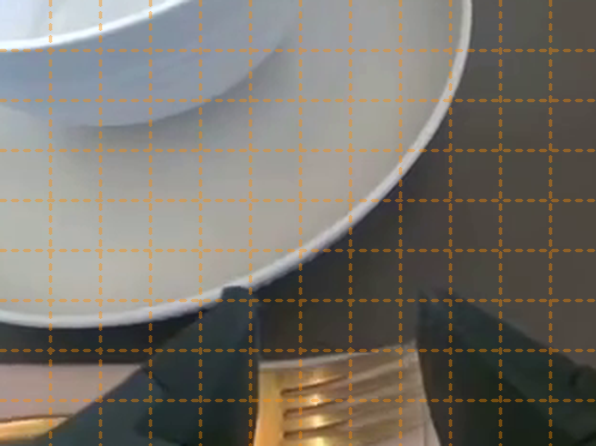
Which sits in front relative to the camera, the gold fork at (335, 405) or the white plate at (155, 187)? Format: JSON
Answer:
{"result": "gold fork"}
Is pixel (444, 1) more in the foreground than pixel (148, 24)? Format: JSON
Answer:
{"result": false}
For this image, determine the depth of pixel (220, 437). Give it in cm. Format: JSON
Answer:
{"result_cm": 7.5}
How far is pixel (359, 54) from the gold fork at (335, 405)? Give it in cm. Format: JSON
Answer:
{"result_cm": 12.3}
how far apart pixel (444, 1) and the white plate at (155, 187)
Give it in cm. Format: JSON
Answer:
{"result_cm": 11.8}
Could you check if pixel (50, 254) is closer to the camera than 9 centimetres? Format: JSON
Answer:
{"result": false}
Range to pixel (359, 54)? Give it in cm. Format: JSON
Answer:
{"result_cm": 22.0}
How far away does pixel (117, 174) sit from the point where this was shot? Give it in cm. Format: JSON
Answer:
{"result_cm": 21.2}
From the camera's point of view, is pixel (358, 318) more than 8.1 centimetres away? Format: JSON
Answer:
{"result": true}
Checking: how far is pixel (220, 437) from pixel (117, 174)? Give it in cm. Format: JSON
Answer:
{"result_cm": 15.3}
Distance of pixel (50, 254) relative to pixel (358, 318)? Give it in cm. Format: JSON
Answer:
{"result_cm": 9.8}
